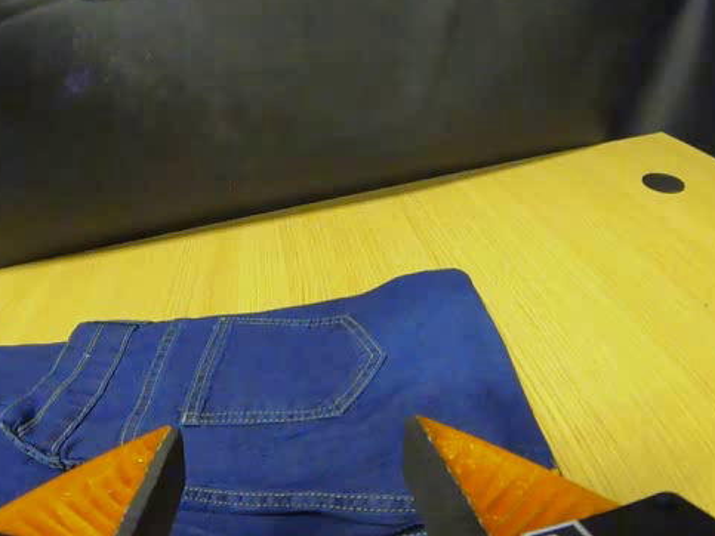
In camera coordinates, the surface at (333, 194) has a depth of 0.567 m.
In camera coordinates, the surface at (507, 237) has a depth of 0.456 m.
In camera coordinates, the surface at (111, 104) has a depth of 0.425 m.
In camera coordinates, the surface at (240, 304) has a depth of 0.423 m.
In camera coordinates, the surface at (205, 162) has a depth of 0.498 m.
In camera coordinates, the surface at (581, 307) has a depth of 0.354 m.
